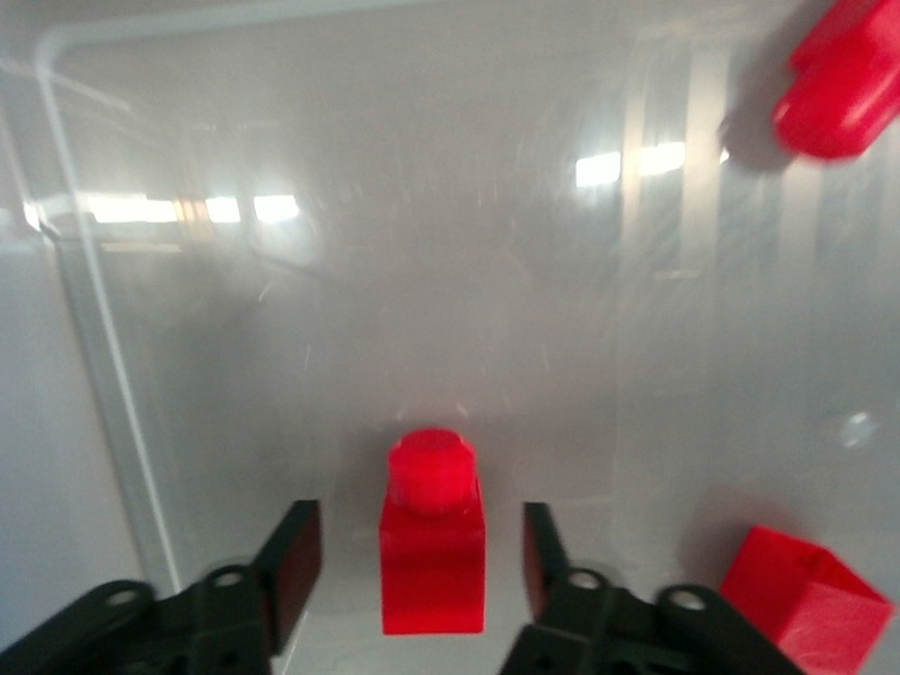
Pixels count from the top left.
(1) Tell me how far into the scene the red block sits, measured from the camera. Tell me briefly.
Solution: The depth is 6.1 inches.
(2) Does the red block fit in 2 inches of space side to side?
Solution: yes
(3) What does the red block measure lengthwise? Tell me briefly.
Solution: It's 2.4 inches long.
